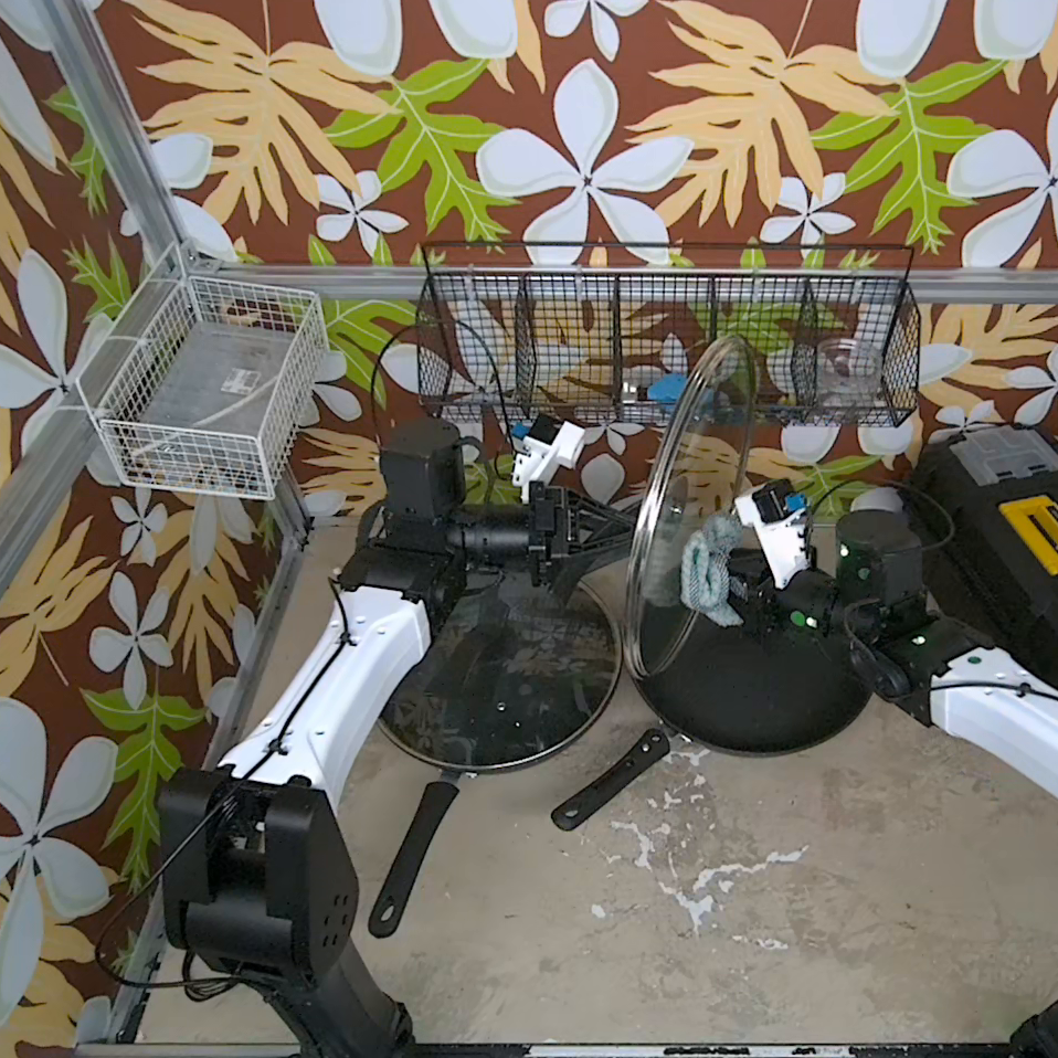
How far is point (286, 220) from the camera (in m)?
0.912
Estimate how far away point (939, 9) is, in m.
0.754
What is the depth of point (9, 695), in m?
0.695
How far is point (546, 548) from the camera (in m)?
0.663
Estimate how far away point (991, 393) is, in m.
1.100
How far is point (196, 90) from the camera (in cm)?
81.0
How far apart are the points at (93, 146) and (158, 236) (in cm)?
9.6
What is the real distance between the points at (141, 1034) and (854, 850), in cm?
75.6
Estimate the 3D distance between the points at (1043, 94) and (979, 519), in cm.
45.6
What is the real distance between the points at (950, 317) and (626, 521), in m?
0.576
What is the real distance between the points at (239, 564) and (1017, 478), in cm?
104.2
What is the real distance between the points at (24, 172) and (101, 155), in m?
0.128
